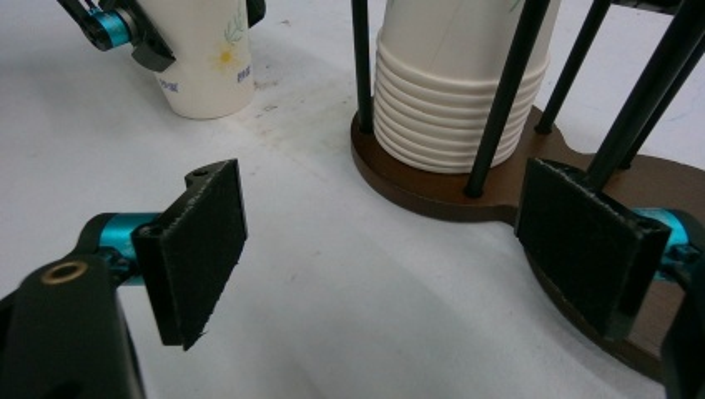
[request] For this image, determine the depth of the surface at column 153, row 32.
A. 17.4 centimeters
B. 8.6 centimeters
[reply] A.
[request] Kindly provide the distance between the surface at column 469, row 68 and the surface at column 331, row 216.
A. 14.9 centimeters
B. 27.0 centimeters
C. 4.5 centimeters
D. 8.2 centimeters
[reply] D.
[request] Of the surface at column 64, row 241 and the held cup at column 207, row 57, is the latter farther from the camera?
A. No
B. Yes
[reply] B.
[request] Give me the range from the camera to the surface at column 331, row 216.
A. 5.0 centimeters
B. 16.2 centimeters
C. 9.0 centimeters
D. 29.2 centimeters
[reply] B.
